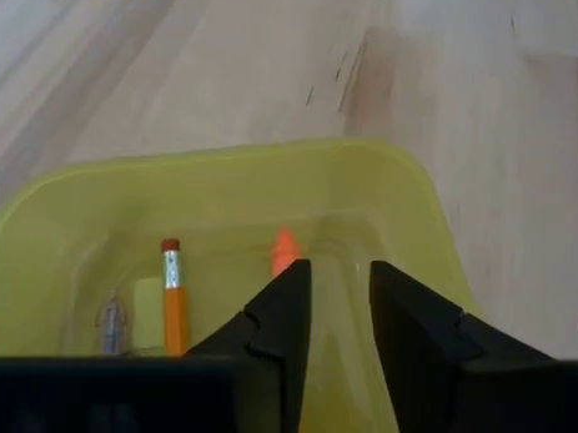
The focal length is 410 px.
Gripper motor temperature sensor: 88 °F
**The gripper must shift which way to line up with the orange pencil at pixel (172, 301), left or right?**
Left.

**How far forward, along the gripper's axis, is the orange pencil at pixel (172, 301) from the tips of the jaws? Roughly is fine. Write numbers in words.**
Twenty-five millimetres.

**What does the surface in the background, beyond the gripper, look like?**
It is a light surface with a wood-grain look.

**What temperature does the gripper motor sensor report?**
The gripper motor sensor reports 88 °F.

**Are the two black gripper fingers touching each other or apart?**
The gripper fingers are apart, with a gap between them.

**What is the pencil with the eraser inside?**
A yellow bin

